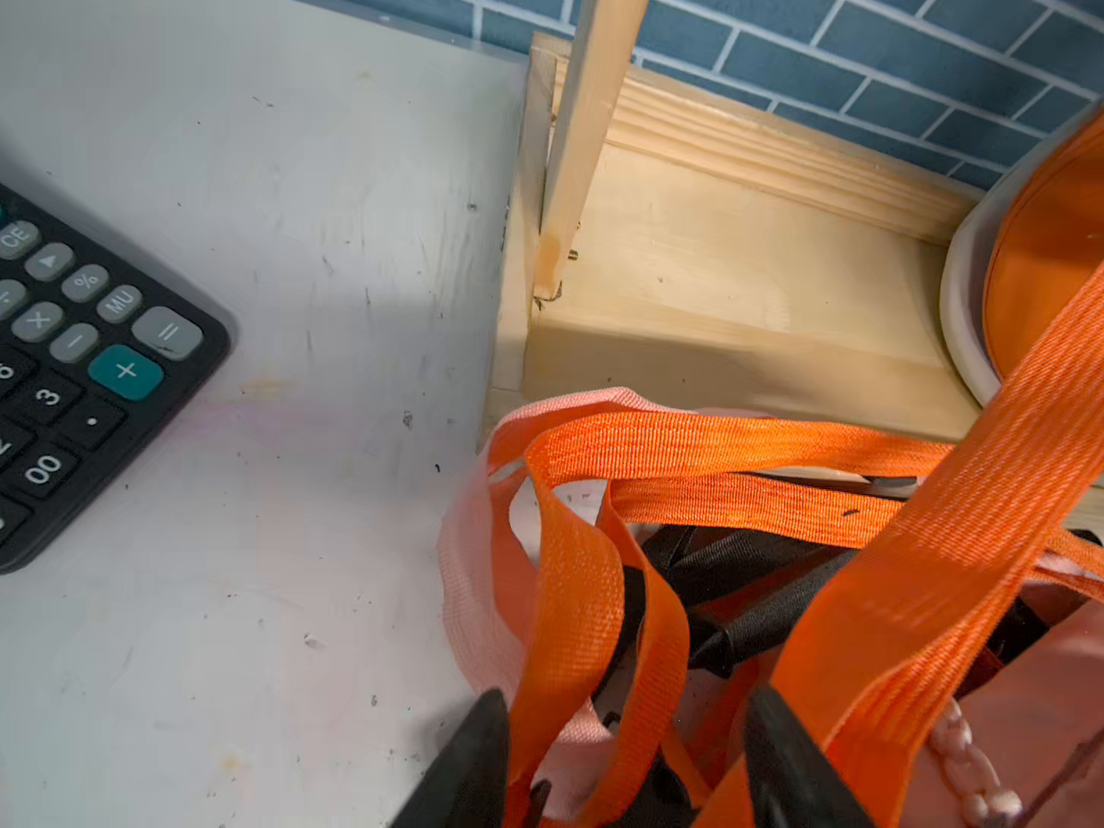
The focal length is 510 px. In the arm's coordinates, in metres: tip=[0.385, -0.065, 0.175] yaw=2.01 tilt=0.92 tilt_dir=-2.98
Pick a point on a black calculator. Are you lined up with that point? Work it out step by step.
Black calculator: at (64, 352)
Going straight down, the gripper lands at: (510, 661)
Gap right in the image ≈ -0.187 m
Gap up in the image ≈ 0.108 m
Image right, in the arm's axes = (cos(yaw), sin(yaw)) = (cos(2.01), sin(2.01)) = (-0.425, 0.905)
Image up, in the arm's axes = (-sin(yaw), cos(yaw)) = (-0.905, -0.425)
Move = gap right * image right + gap up * image up = -0.187 * (-0.425, 0.905) + 0.108 * (-0.905, -0.425) = (-0.018, -0.215) m
Goal = tip + move = (0.385, -0.065) + (-0.018, -0.215) = (0.367, -0.280) m
Distance to move = sqrt((-0.018)^2 + (-0.215)^2) = 0.216 m
Lined up (within 0.02 m)? 0.216 >= 0.02, so no
